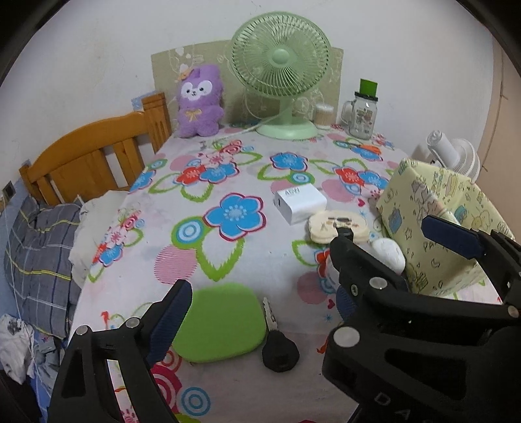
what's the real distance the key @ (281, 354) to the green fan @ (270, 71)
0.456 metres

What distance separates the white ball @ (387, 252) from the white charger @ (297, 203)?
0.127 metres

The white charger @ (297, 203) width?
0.064 metres

